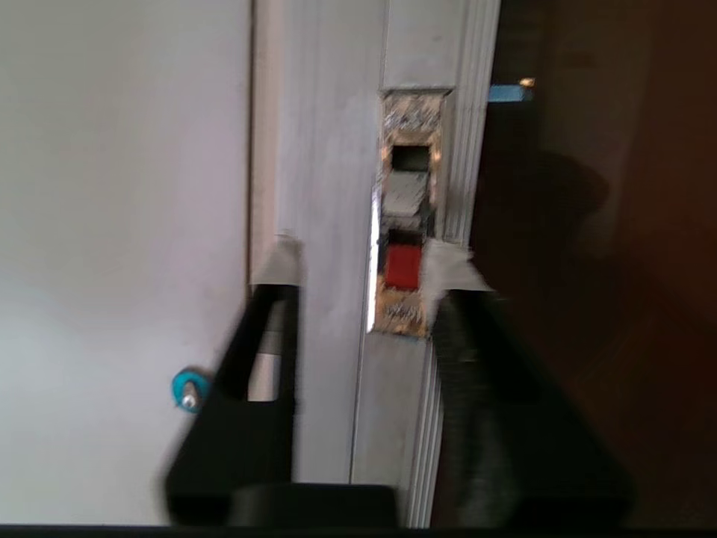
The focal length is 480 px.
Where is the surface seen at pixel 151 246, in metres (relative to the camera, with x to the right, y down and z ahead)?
(-0.197, -0.022, 0.441)

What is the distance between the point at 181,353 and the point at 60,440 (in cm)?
20.1

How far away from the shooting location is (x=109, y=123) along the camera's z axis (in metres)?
0.42

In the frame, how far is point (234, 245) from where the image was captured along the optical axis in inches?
16.87

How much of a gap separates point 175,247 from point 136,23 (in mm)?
196

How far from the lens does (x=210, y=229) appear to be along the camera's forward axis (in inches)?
16.85

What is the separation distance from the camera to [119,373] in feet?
1.56

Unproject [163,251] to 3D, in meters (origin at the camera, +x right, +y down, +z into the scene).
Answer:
(-0.185, -0.017, 0.440)

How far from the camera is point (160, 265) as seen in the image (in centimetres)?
44.3

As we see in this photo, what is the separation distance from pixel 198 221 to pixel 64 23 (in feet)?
0.69

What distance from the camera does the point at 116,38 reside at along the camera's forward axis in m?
0.40

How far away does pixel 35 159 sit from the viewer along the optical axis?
0.44 m

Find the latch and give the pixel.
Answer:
[402,267]

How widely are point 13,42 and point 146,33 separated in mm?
140

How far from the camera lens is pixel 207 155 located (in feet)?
1.36
